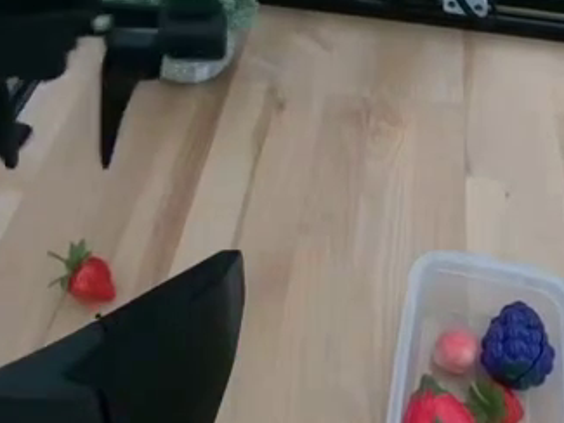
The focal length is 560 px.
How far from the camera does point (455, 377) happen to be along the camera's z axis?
0.398 m

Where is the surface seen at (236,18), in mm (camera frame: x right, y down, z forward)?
(-39, -171, 496)

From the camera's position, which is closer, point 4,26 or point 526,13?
point 4,26

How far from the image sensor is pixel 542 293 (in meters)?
0.409

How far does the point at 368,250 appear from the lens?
0.460 meters

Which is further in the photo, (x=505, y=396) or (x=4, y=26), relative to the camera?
(x=505, y=396)

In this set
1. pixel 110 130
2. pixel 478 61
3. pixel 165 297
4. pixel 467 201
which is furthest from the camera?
pixel 478 61

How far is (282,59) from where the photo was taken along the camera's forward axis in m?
0.587

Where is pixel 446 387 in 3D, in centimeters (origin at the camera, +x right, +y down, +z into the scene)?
(11.8, 12.5, 39.6)

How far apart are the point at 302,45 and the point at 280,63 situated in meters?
0.037

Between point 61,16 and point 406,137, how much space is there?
0.359 meters

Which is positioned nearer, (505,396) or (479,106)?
(505,396)

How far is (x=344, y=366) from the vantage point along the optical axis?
0.409 m

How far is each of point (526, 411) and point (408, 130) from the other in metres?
0.267

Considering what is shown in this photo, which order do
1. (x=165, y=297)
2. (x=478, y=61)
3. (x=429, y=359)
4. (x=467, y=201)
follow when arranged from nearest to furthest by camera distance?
(x=165, y=297)
(x=429, y=359)
(x=467, y=201)
(x=478, y=61)

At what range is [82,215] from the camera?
489 millimetres

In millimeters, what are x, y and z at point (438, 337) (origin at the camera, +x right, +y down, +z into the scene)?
(117, 94, 414)

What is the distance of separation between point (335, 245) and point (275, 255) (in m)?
0.050

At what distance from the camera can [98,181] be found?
1.665ft

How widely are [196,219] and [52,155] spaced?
15.0 centimetres

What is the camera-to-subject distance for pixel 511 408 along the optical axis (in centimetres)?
35.9

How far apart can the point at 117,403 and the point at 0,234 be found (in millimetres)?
463

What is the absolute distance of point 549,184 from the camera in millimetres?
489
